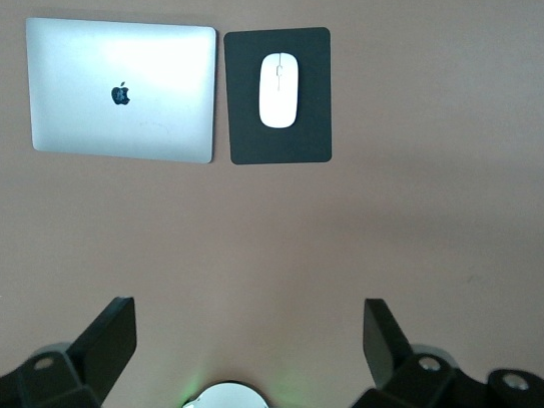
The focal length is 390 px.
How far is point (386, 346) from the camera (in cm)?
11.9
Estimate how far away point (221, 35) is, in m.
0.60
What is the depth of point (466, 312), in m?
0.67
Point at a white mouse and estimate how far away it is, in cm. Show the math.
Pixel: (281, 71)
Edges: (279, 53), (279, 127)
Apparent span = 127 - 53 = 74 px
Physical span ~ 11.3 cm
Depth = focal length * physical span / apparent span = 390 * 11.3 / 74 = 59.6 cm
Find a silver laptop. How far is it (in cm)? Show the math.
Pixel: (122, 89)
Edges: (29, 85), (214, 95)
Apparent span = sqrt((214 - 29)**2 + (95 - 85)**2) = 185 px
Physical span ~ 31.0 cm
Depth = focal length * physical span / apparent span = 390 * 31.0 / 185 = 65.4 cm
